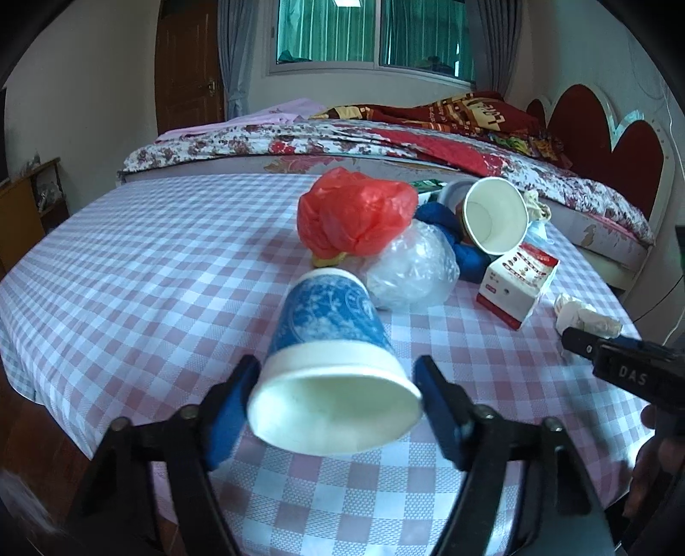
Is it the case that the surface at (x=424, y=159) is closer to the camera than the surface at (x=523, y=400)?
[A] No [B] Yes
[A]
Is it the case that the surface at (x=218, y=481) is closer to the camera than the surface at (x=119, y=219)?
[A] No [B] Yes
[B]
Is it the case that the surface at (x=320, y=314) is closer to the camera than the surface at (x=197, y=388)?
[A] No [B] Yes
[B]
